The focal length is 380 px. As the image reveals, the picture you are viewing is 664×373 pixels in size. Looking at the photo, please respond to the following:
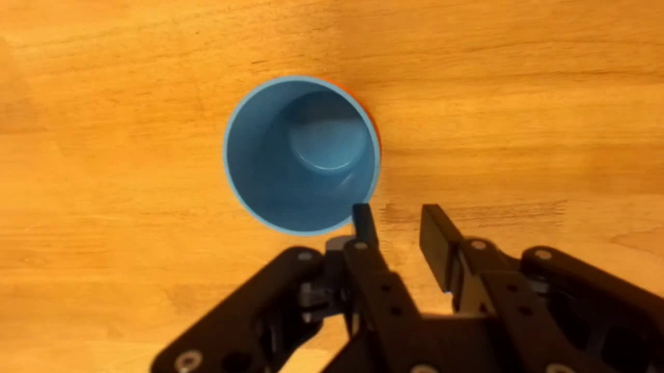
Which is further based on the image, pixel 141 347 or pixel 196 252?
pixel 141 347

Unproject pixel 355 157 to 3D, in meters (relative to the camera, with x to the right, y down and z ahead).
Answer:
(0.016, -0.023, 0.281)

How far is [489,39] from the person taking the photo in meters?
0.24

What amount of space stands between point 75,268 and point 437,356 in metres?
0.42

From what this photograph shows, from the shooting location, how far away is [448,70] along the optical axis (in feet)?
0.83

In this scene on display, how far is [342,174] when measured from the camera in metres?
0.28

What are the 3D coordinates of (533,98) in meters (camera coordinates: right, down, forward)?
(0.132, -0.060, 0.252)

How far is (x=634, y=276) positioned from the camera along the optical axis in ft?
0.94

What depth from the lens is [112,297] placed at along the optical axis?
0.39 metres

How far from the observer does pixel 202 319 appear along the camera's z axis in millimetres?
92

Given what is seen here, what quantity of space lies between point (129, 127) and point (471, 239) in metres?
0.28

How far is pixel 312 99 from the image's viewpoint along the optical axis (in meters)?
0.27

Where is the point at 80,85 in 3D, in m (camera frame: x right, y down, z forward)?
(-0.201, -0.082, 0.303)

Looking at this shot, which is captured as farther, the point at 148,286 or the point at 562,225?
the point at 148,286

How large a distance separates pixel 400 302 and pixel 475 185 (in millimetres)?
211

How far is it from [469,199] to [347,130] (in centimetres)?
10.5

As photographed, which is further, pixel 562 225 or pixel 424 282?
pixel 424 282

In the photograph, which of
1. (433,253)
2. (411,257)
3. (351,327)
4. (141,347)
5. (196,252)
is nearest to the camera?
(351,327)

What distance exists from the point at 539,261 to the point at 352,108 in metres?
0.18

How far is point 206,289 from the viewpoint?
0.36 meters

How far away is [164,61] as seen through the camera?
0.930ft

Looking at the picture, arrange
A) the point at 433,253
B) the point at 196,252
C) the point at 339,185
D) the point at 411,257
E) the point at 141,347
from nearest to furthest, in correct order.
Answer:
the point at 433,253 < the point at 339,185 < the point at 411,257 < the point at 196,252 < the point at 141,347

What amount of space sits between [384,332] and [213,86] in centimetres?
25.2
